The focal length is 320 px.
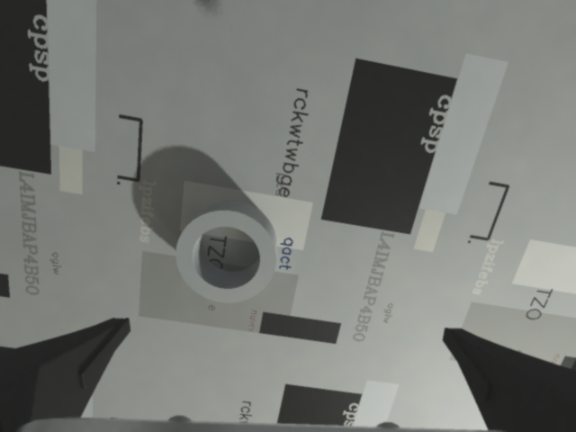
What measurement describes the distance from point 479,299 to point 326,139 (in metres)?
0.126

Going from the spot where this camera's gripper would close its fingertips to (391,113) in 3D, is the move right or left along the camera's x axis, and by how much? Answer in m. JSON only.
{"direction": "right", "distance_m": 0.050}

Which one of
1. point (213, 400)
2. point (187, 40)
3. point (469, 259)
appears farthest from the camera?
point (213, 400)

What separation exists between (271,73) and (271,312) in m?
0.125

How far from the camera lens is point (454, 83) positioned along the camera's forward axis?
149 millimetres

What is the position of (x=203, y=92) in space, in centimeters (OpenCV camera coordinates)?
(-3.9, -5.7, 14.8)

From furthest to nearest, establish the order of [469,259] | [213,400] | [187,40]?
[213,400]
[469,259]
[187,40]

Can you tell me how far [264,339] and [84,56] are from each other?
16.9 centimetres

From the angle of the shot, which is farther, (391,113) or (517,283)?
(517,283)

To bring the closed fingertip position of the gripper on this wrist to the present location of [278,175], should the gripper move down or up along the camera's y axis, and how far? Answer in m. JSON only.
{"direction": "up", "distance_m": 0.057}

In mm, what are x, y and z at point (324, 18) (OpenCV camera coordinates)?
(16, -87, 140)

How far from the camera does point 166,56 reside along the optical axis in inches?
5.65

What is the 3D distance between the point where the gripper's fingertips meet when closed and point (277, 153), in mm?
86

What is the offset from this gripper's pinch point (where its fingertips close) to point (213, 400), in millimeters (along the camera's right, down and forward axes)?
(-46, 78, 94)

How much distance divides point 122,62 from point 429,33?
138 millimetres

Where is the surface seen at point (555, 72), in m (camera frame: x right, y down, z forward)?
(0.124, -0.067, 0.148)

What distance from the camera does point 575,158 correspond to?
159 mm

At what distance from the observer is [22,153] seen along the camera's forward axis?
154 mm

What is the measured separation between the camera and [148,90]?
0.483 ft

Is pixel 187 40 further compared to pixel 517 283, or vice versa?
pixel 517 283

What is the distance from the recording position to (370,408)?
202 millimetres

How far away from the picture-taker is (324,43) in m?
0.143

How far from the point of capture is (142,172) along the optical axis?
0.518ft

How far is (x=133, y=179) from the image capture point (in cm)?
15.9

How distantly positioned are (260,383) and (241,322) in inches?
1.75

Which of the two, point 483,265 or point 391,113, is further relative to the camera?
point 483,265

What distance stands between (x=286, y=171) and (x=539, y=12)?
13.2 cm
